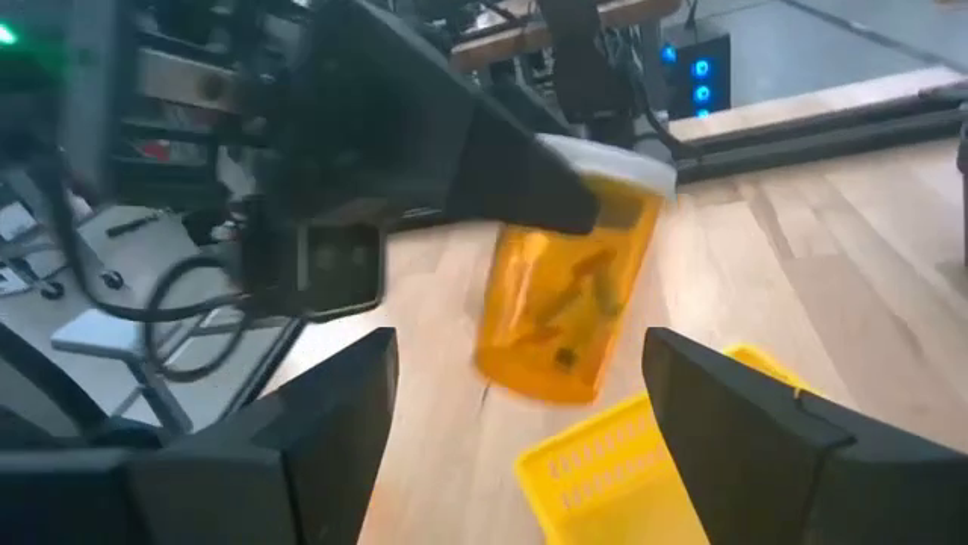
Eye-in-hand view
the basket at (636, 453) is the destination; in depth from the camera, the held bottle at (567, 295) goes farther
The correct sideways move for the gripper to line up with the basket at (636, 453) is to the right.
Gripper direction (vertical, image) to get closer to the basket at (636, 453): down.
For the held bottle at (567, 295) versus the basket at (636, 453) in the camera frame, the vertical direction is up.
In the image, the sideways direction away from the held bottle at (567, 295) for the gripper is left.
